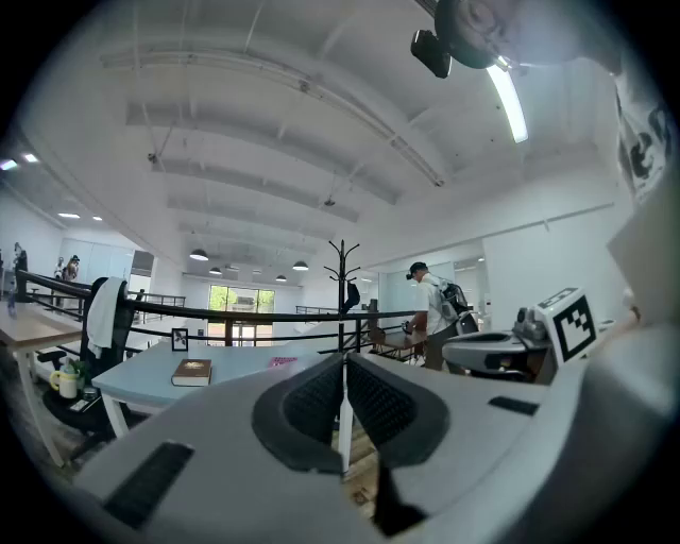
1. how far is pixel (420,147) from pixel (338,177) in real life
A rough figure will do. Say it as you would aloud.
One hundred sixty-five centimetres
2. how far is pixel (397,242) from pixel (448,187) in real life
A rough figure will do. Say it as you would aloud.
One hundred fifty-eight centimetres
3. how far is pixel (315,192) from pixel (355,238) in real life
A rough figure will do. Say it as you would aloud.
One hundred seventy-nine centimetres
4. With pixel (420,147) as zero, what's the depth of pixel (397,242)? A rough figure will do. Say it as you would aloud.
One hundred fifty-two centimetres
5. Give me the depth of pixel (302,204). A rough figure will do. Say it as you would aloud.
Three hundred ninety-four centimetres
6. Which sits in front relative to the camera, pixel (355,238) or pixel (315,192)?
Pixel (315,192)
